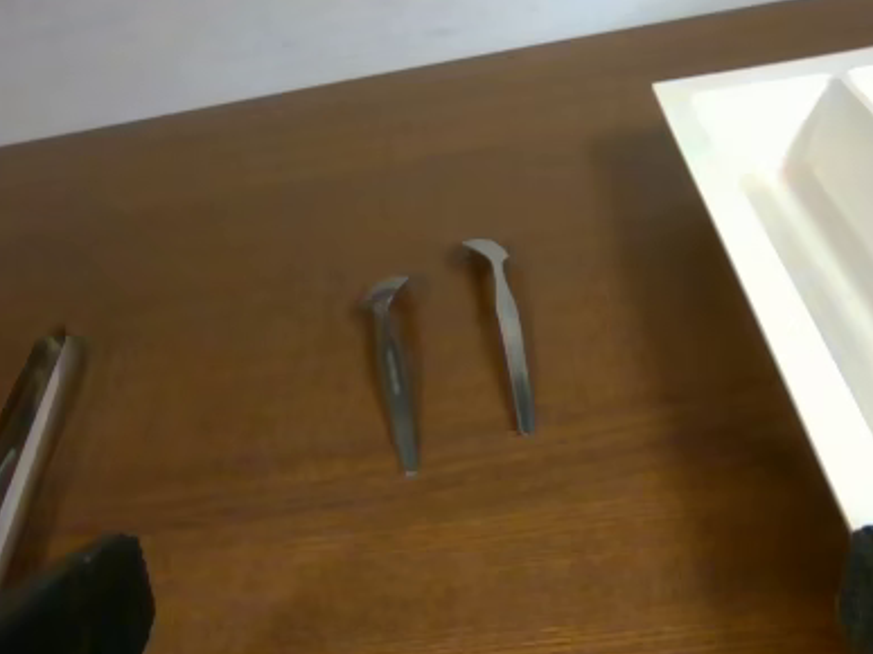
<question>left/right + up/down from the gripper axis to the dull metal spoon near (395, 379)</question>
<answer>It's 47 mm to the left and 100 mm down.</answer>
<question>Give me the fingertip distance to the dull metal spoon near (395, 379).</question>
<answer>It measures 238 mm.</answer>
